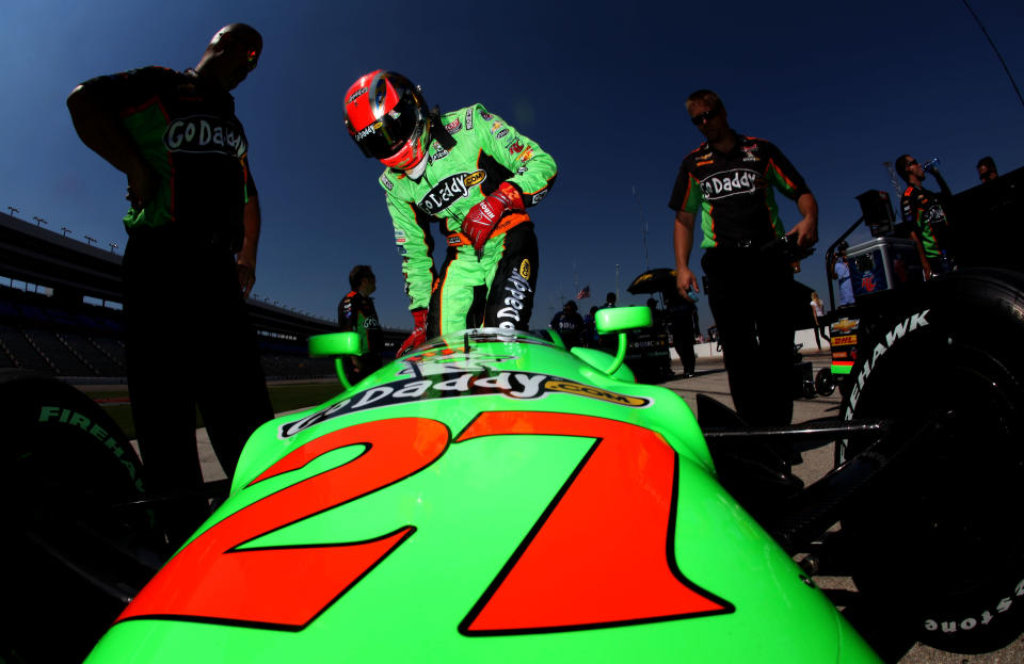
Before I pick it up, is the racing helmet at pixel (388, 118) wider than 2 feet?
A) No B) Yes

A

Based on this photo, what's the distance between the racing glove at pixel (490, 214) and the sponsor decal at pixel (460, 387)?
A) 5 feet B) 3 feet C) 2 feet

B

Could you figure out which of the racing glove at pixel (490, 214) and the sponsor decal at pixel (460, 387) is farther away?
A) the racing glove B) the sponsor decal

A

